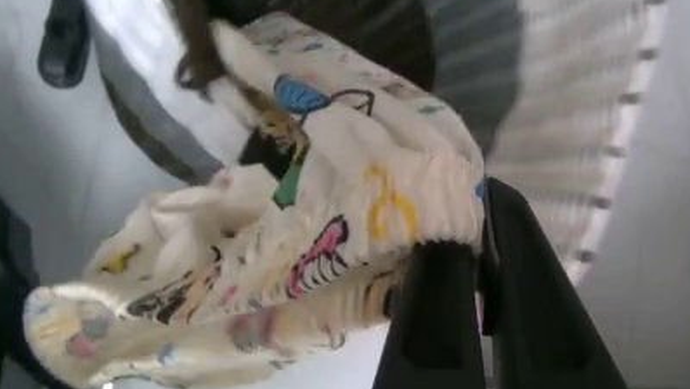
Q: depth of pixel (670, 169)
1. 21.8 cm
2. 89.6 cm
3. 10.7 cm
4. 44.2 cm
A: 2
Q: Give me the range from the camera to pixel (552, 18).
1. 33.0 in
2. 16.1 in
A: 2
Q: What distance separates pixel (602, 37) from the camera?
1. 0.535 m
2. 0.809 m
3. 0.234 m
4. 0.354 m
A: 4
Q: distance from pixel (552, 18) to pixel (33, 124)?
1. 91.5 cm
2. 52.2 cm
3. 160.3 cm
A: 2
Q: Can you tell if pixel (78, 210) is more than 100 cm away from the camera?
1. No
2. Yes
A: 1
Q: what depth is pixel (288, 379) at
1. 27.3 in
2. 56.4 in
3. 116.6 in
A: 1
